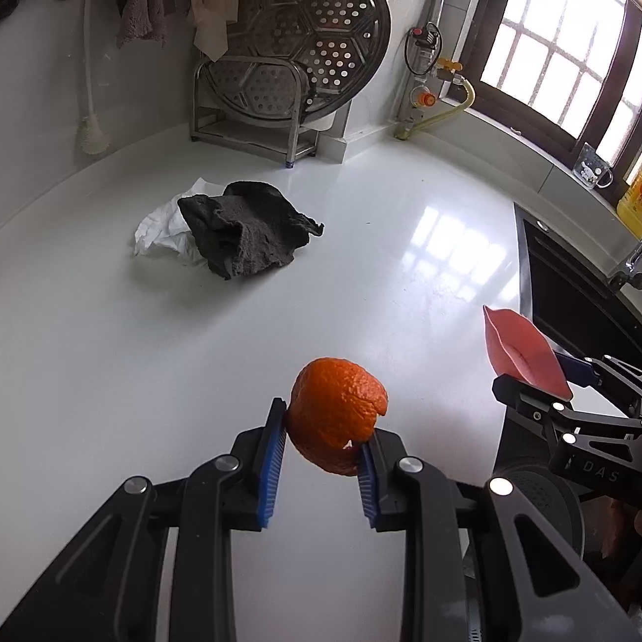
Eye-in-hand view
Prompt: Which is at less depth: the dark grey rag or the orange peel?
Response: orange peel

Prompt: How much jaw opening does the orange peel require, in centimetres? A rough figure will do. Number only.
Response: 3

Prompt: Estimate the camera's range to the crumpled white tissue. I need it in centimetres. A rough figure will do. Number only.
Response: 28

